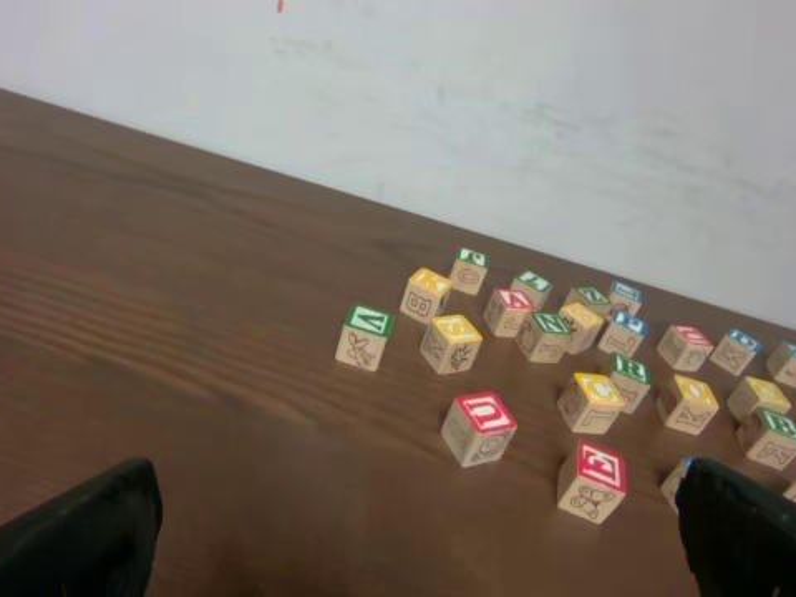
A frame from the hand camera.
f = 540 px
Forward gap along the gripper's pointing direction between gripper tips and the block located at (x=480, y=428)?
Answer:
7.0 in more.
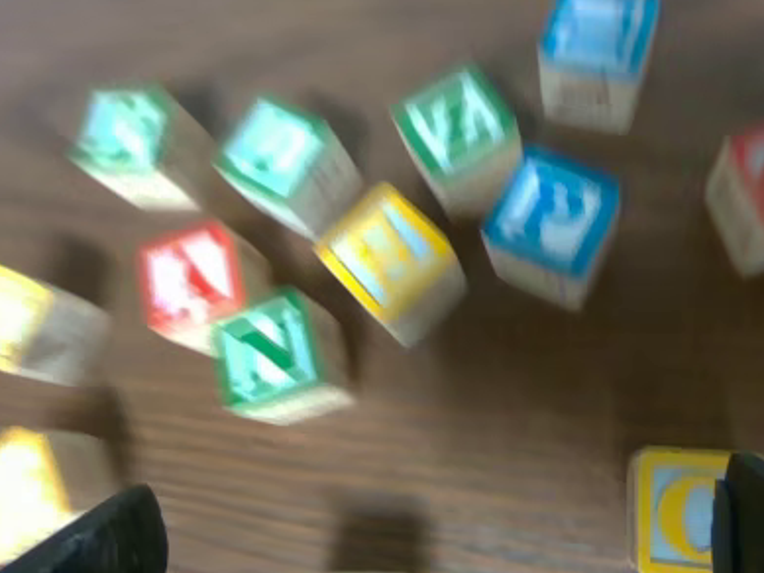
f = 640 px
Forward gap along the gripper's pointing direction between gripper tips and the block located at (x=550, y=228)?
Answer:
3.9 in more.
